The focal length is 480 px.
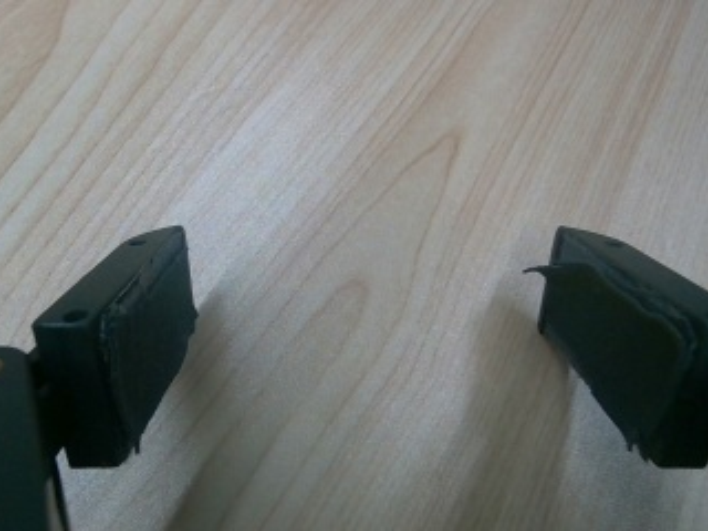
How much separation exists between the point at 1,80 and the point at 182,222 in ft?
0.24

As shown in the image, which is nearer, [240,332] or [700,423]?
[700,423]

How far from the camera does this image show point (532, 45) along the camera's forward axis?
14.2 cm

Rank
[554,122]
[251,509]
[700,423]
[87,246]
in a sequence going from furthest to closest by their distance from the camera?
[554,122], [87,246], [251,509], [700,423]

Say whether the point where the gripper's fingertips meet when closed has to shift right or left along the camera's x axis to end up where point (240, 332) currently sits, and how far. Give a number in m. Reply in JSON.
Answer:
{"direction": "left", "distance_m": 0.029}

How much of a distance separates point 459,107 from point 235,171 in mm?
62

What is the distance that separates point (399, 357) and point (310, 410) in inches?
0.83

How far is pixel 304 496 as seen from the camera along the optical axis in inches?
3.48

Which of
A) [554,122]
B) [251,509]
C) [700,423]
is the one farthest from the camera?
[554,122]

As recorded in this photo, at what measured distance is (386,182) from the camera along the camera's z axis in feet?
0.39

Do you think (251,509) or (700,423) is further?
(251,509)

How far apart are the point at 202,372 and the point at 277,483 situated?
0.03 meters

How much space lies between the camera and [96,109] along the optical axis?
125 millimetres

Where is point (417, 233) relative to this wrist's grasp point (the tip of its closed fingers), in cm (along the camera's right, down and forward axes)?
(1.0, -1.0, 0.2)

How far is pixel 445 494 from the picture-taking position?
0.295 ft

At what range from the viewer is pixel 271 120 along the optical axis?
0.13m

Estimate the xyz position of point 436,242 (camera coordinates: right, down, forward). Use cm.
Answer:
(1.9, -0.5, 11.3)

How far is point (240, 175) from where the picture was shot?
0.388 ft

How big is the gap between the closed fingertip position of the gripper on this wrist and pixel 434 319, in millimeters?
18

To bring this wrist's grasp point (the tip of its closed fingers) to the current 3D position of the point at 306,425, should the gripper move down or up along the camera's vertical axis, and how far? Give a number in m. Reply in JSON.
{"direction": "down", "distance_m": 0.029}

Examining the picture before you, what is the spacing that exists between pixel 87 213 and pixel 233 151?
3.8 centimetres

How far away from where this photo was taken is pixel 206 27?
5.52 inches

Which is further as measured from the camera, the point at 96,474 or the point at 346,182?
the point at 346,182

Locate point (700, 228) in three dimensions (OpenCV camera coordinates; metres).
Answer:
(0.083, -0.009, 0.118)

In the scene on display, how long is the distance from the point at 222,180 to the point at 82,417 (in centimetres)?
7.0

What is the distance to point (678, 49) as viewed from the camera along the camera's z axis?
0.472 ft

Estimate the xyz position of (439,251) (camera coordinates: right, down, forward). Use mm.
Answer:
(19, -3, 112)
